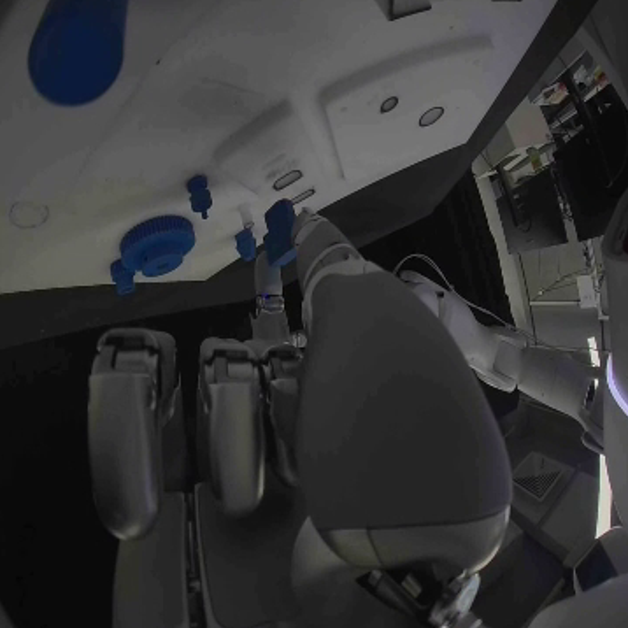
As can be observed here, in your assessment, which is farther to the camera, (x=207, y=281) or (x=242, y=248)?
(x=207, y=281)

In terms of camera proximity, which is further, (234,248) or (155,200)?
(234,248)

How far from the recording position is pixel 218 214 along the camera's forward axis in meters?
0.185

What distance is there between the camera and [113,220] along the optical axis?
114mm

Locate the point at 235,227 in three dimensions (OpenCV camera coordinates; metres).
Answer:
(-0.077, -0.069, 0.221)

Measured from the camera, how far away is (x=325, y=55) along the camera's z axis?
0.281 feet

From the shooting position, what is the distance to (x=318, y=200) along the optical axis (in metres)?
0.247

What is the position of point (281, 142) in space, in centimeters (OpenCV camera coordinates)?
(-2.0, -8.2, 12.7)

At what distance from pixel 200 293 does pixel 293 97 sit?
0.346m

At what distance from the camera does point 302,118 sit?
4.82 inches

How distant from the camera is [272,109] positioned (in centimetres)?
10.8

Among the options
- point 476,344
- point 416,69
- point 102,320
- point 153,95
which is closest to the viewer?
point 153,95

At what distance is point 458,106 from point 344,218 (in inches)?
8.97

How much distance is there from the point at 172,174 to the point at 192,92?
0.050m

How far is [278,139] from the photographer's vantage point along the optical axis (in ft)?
0.401

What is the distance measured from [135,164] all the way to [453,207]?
150.0 centimetres

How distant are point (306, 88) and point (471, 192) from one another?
4.972 feet

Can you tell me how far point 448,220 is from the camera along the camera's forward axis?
1.194 m

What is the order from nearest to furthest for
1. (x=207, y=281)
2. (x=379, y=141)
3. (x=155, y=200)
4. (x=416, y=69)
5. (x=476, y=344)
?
(x=416, y=69) → (x=155, y=200) → (x=379, y=141) → (x=207, y=281) → (x=476, y=344)

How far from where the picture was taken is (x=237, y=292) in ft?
1.687

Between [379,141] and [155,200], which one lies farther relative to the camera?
[379,141]

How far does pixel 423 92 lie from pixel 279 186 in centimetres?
11.8

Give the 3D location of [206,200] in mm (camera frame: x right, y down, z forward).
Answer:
(-68, -57, 134)
